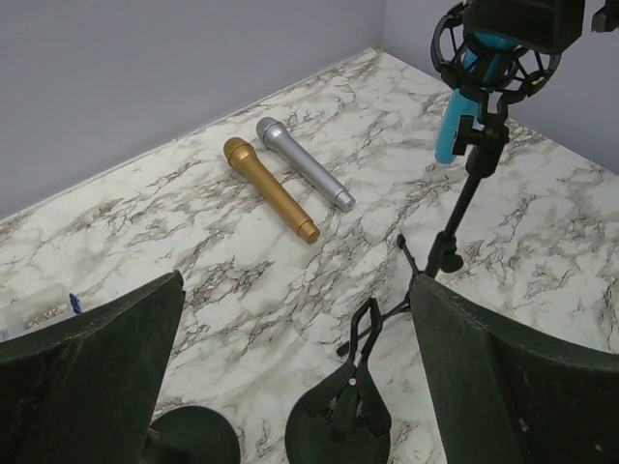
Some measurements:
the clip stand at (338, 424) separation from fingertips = 11.1 cm
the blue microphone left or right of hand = right
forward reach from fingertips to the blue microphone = 18.9 cm
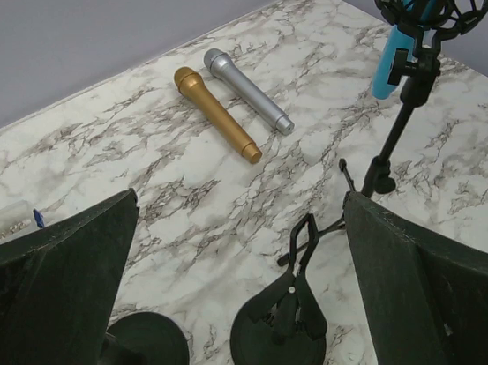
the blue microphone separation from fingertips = 23.2 cm
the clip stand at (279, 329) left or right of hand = right
